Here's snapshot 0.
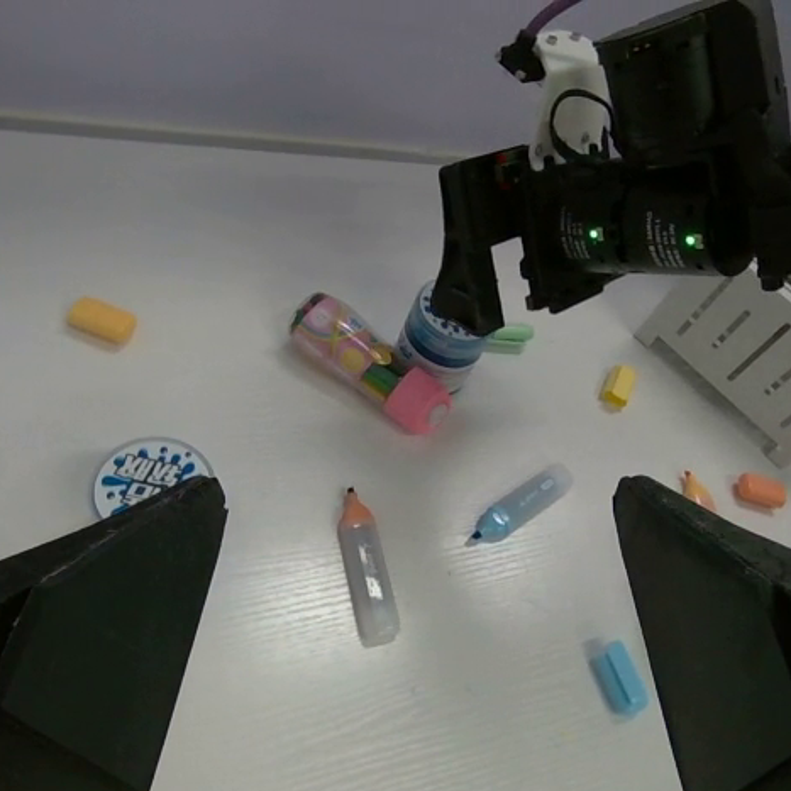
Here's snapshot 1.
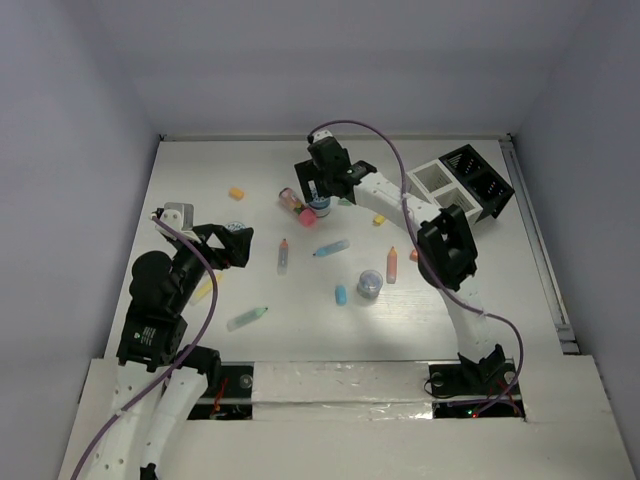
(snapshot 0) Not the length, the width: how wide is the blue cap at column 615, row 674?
Probably around 1.1 inches.
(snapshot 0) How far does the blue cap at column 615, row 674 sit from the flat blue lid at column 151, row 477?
Looks like 12.3 inches.
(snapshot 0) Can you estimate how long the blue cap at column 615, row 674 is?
It comes to about 1.7 inches.
